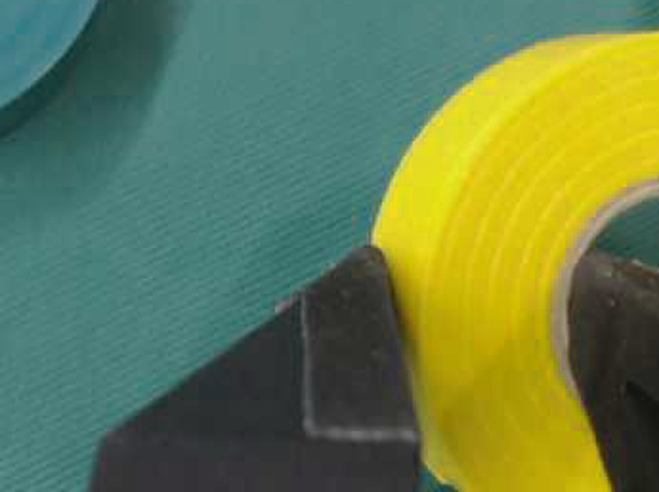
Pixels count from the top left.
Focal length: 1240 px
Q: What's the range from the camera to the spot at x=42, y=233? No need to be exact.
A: The spot at x=42, y=233 sits about 20 centimeters away.
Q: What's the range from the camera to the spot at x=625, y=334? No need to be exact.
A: The spot at x=625, y=334 sits about 14 centimeters away.
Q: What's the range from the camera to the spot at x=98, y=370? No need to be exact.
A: The spot at x=98, y=370 sits about 20 centimeters away.
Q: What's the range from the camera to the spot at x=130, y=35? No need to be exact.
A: The spot at x=130, y=35 sits about 20 centimeters away.
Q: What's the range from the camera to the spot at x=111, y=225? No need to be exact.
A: The spot at x=111, y=225 sits about 20 centimeters away.
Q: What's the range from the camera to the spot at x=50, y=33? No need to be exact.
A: The spot at x=50, y=33 sits about 18 centimeters away.
